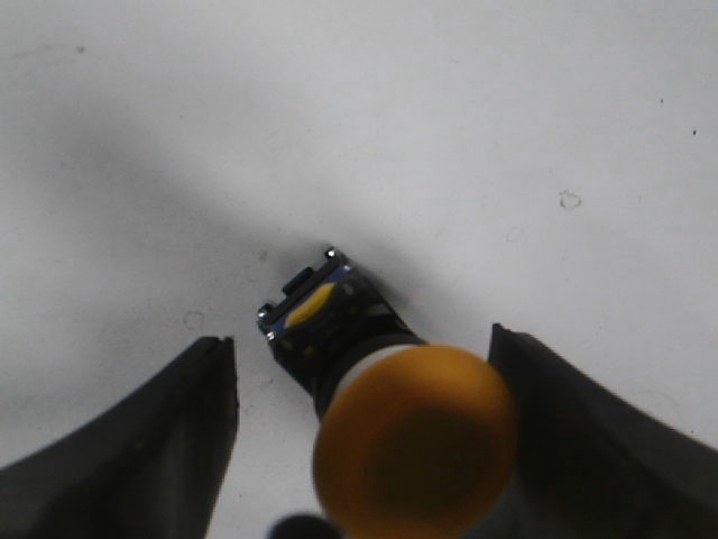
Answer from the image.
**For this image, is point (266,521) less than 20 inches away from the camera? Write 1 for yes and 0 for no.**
1

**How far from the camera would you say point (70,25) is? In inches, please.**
5.3

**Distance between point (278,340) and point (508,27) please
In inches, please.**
4.6

